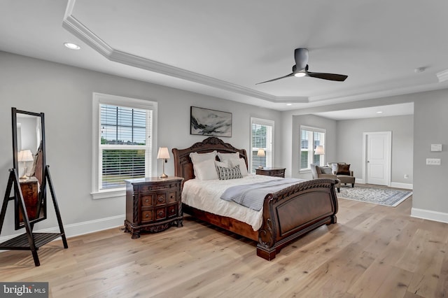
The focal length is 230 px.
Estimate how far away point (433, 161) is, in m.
4.375
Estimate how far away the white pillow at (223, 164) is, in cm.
462.5
